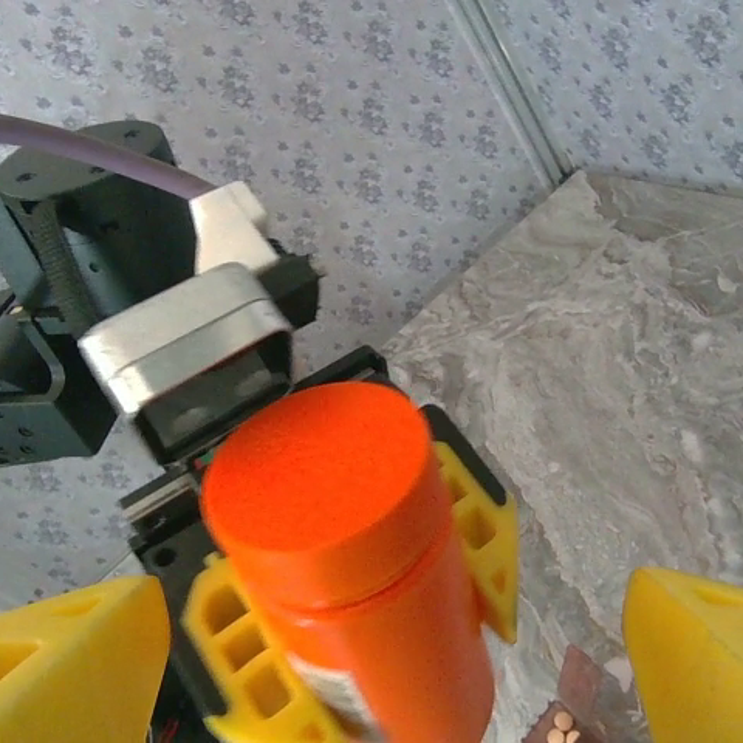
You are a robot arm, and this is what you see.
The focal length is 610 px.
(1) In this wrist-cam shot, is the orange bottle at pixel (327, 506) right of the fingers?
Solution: Nope
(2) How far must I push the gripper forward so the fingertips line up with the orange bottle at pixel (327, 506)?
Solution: 2.2 centimetres
